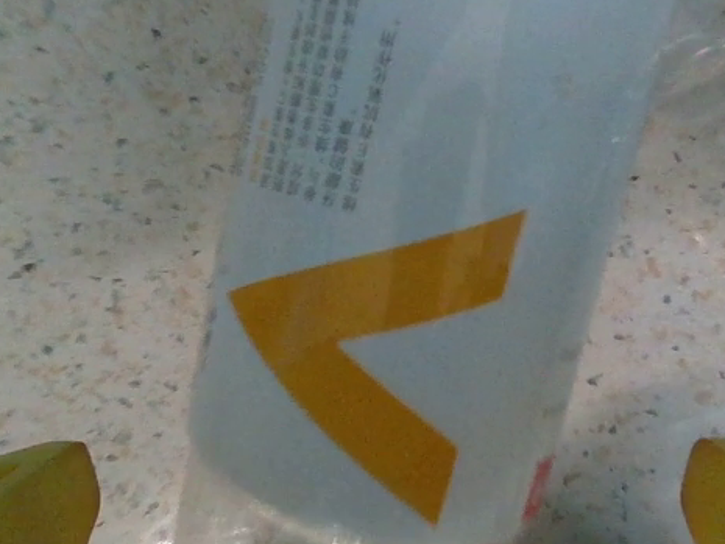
[request] Which is closest to the camera between the desk at (x=19, y=100) and the pale bottle at (x=424, y=178)?
[reply] The pale bottle
[request] Let me know the depth of the point at (x=268, y=243). Roughly is fine. Spell it out.
[reply] Nine centimetres
[request] I'd like the distance from the camera to the point at (x=215, y=315). Roughly is fine. Spell it out.
[reply] Ten centimetres
[request] Tell me if the point at (x=214, y=212) is nearer to the camera than 7 centimetres. Reply YES or NO.
[reply] NO
[request] Which of these is closer to the viewer: the point at (x=724, y=384) or the point at (x=399, y=379)?
[reply] The point at (x=399, y=379)
